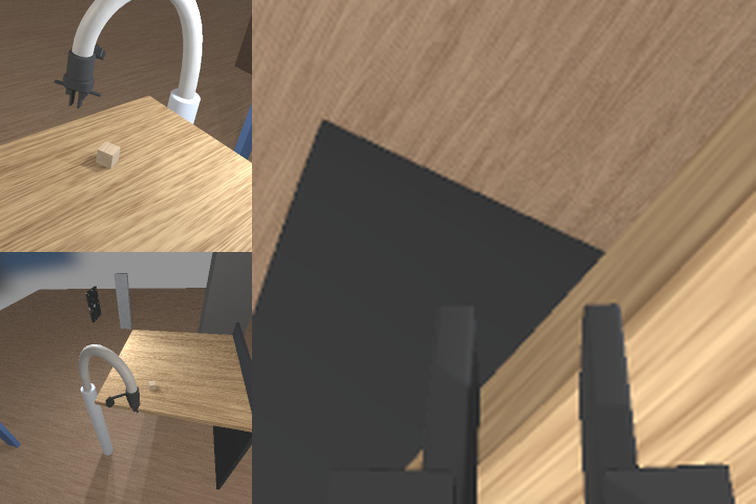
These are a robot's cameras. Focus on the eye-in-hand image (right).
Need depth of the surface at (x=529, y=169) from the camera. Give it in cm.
Roughly 112.2 cm from the viewpoint.
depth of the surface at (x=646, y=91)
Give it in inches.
About 40.7 in.
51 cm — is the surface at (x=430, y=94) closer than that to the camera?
nope
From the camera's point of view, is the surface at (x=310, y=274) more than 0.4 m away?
yep
